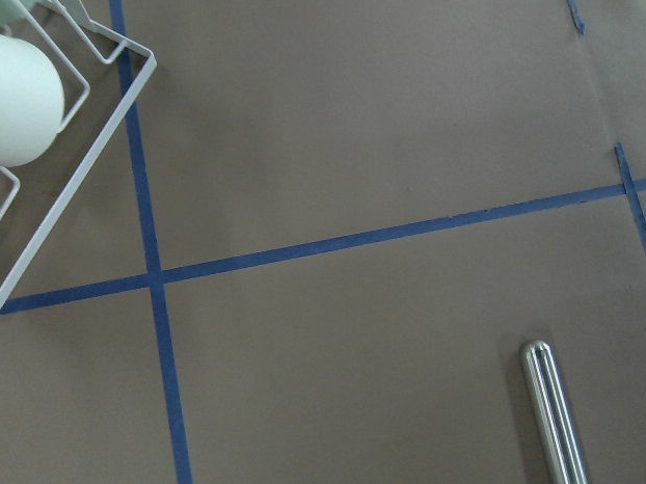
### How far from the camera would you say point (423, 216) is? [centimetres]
38.9

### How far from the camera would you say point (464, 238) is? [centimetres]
39.0

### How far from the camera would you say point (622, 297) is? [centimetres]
39.6

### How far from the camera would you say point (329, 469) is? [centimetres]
34.6

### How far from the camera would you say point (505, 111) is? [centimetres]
41.5

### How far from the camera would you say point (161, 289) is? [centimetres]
35.5

